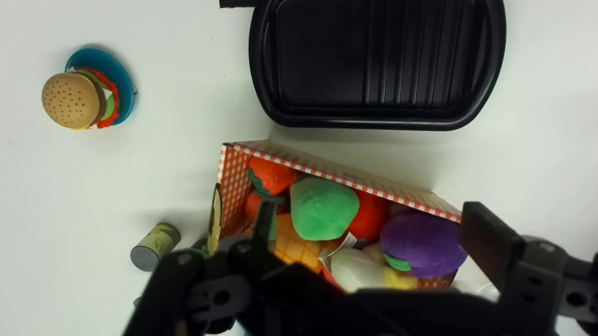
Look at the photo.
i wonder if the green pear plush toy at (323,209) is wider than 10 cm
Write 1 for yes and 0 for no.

0

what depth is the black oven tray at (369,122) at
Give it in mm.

384 mm

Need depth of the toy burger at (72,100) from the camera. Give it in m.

0.394 m

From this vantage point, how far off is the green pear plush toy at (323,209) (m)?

0.320 m

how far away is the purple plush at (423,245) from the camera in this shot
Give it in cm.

32.8 cm

